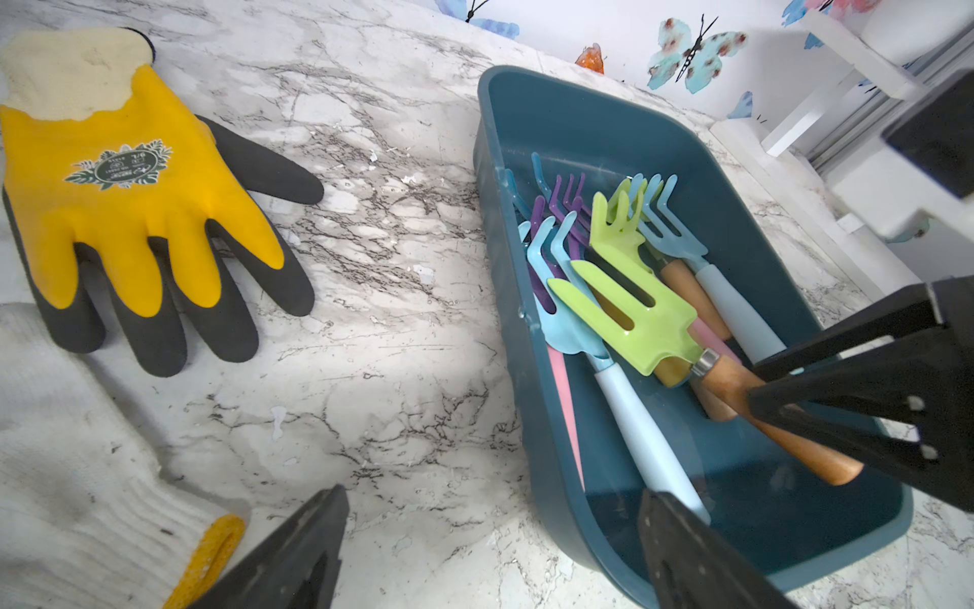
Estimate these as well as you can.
With 12 o'clock as straight ahead, which is closer to the direction of the gardening glove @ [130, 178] for a viewer in front of the camera looking back at it: 3 o'clock or 9 o'clock?

3 o'clock

Cropping away the half of the image without the gardening glove, which half would be kept, right or left?

left

Would the centre of the photo get closer to the dark teal storage box @ [803, 527] if the dark teal storage box @ [803, 527] were nudged slightly rightward?

no

